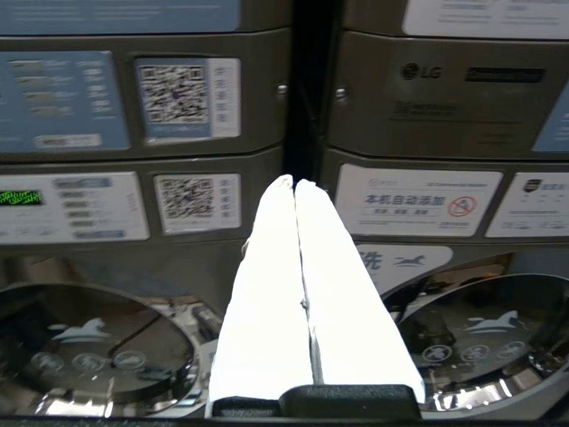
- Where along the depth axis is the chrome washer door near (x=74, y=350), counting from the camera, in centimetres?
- 67.3cm
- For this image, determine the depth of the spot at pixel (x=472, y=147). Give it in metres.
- 0.451m
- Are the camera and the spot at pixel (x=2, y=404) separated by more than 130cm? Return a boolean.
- False
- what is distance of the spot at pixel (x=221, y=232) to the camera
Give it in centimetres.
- 51.9cm
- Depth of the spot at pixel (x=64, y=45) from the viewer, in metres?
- 0.336m
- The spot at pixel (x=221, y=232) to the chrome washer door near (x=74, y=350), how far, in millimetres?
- 402mm
